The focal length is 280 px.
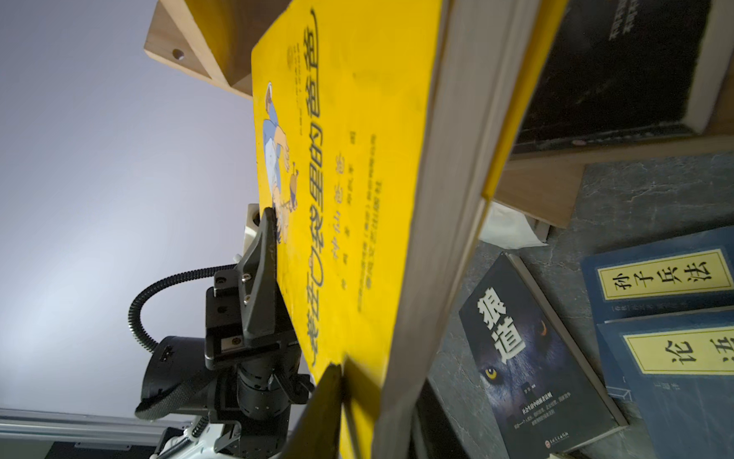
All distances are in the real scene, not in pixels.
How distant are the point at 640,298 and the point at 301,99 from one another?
1.131 feet

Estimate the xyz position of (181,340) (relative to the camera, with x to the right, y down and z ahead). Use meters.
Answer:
(-0.170, 0.095, 0.267)

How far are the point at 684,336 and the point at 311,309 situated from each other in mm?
287

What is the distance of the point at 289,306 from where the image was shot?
0.531 feet

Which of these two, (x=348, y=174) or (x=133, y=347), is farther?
(x=133, y=347)

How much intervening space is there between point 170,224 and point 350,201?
2.247ft

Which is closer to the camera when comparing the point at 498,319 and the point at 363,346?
the point at 363,346

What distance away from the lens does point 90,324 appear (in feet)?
2.01

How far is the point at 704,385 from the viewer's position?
20.8 cm

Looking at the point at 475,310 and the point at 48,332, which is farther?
the point at 48,332

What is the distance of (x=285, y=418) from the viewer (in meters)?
0.29

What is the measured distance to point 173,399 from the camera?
24.1 cm

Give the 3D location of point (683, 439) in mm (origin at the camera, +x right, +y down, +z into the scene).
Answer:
(245, 152, 219)

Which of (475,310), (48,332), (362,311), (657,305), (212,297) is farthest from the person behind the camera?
(48,332)

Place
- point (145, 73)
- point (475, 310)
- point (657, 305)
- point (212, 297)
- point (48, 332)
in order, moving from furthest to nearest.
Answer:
point (48, 332), point (145, 73), point (475, 310), point (657, 305), point (212, 297)

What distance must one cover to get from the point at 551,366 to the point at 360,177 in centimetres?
37.4

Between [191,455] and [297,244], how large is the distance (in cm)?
33.0

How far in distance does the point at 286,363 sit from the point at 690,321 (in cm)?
31.4

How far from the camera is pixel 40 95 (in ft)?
1.73

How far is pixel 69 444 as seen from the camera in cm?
69.9

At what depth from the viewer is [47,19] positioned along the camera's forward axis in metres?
0.51

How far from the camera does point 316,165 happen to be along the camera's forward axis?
0.10 meters

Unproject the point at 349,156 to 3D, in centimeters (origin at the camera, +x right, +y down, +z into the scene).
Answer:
(-0.5, -1.8, 7.4)
